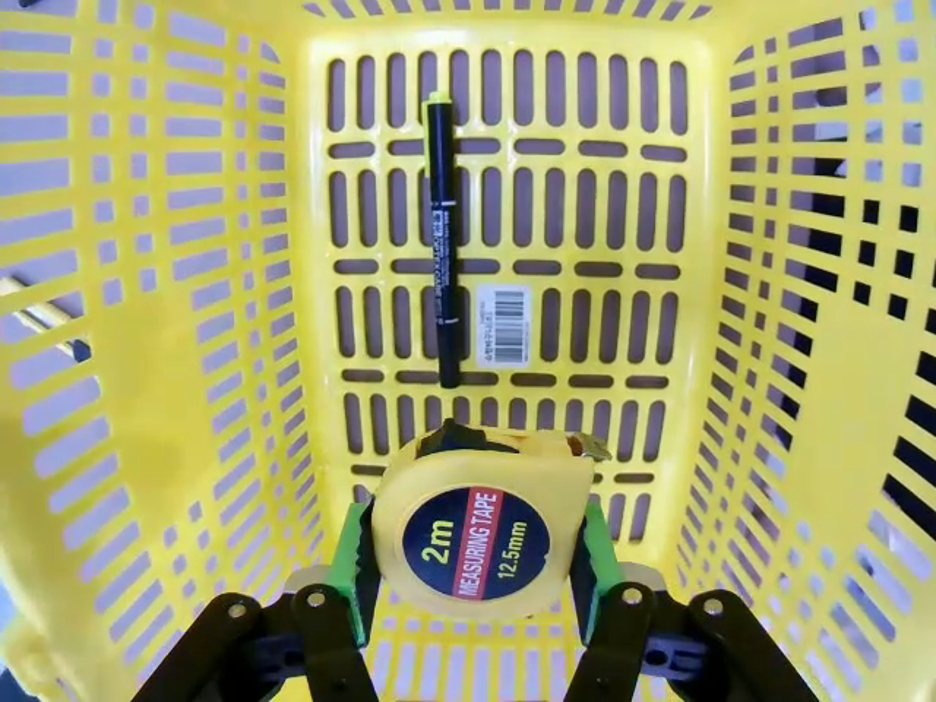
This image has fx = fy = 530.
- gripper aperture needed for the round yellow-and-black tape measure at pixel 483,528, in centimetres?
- Around 4.9 cm, I'd say.
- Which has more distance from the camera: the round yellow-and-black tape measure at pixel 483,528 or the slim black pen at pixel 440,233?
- Looks like the slim black pen.
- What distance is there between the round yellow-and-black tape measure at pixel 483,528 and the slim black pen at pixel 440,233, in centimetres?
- ~13.5 cm
